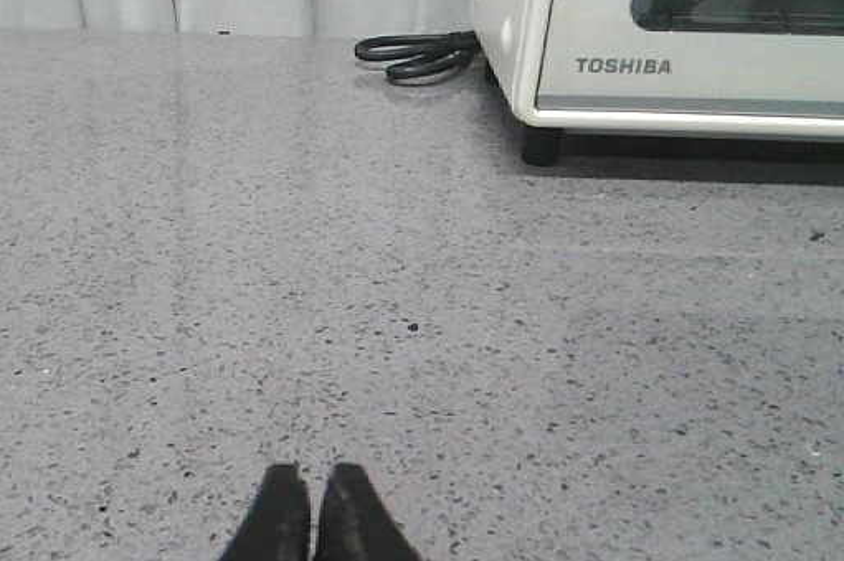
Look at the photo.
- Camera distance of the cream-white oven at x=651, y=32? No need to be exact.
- Approx. 35 cm
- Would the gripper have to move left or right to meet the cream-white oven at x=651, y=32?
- Right
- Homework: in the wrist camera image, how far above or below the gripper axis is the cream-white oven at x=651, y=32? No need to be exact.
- Up 5 cm
